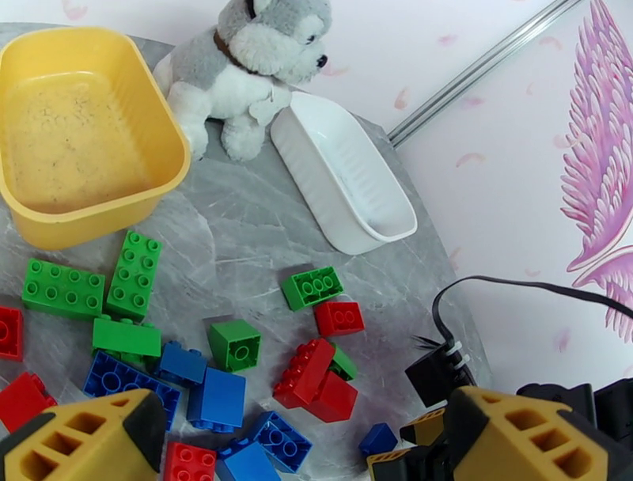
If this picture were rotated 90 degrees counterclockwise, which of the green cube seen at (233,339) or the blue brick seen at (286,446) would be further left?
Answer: the green cube
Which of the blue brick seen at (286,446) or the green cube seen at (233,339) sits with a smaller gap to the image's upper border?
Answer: the green cube
